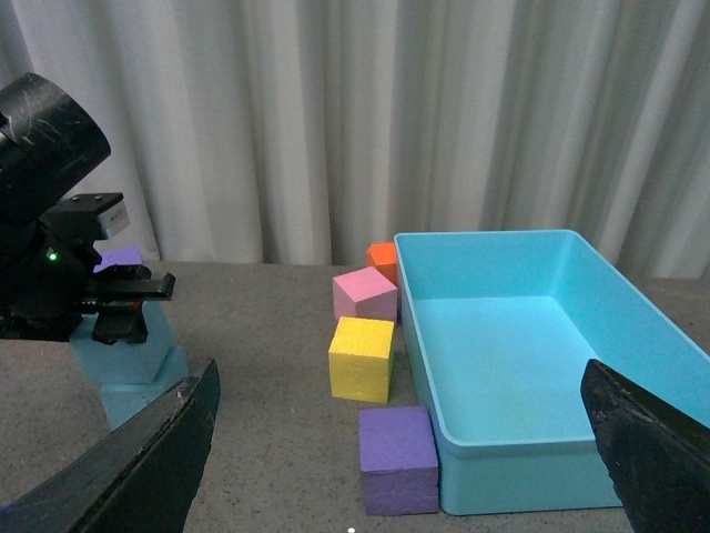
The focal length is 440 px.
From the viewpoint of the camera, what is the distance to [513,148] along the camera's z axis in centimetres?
65.9

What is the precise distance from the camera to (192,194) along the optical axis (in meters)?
0.67

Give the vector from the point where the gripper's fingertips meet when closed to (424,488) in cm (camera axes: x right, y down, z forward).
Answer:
(4.5, 14.3, 23.6)

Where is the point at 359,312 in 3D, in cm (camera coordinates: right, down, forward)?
(0.5, 4.8, 52.1)

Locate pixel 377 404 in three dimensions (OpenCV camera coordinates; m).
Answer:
(0.023, 0.137, 0.456)

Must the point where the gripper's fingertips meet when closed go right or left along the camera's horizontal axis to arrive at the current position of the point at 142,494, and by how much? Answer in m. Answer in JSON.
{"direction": "left", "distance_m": 0.042}

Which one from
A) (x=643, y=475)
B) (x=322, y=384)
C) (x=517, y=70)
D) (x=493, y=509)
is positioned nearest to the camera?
(x=643, y=475)

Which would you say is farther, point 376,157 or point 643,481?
point 376,157

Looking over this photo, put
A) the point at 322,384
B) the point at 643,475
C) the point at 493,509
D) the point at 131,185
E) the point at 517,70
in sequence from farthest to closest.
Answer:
the point at 131,185 → the point at 517,70 → the point at 322,384 → the point at 493,509 → the point at 643,475

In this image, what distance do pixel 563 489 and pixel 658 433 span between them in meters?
0.31

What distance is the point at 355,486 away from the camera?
14.89 inches

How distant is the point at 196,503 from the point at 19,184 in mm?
277

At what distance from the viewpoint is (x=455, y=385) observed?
1.556 ft

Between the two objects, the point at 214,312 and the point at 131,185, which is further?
the point at 131,185

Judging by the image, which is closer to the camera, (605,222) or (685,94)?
(685,94)

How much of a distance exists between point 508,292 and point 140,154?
0.58 m

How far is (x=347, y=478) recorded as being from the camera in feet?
1.26

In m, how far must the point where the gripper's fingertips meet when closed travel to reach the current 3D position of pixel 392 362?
0.38

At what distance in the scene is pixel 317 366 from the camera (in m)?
0.51

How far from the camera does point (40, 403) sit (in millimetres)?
464

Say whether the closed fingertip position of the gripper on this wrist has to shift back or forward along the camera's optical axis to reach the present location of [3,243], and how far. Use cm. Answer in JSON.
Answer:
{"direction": "forward", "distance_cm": 14.8}

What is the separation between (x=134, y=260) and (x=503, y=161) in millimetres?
544

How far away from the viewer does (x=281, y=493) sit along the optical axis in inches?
14.67

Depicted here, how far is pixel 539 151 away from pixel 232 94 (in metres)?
0.45

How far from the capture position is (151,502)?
7.3 centimetres

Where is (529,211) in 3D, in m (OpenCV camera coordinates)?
(0.276, -0.096, 0.699)

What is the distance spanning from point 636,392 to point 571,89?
61.0 cm
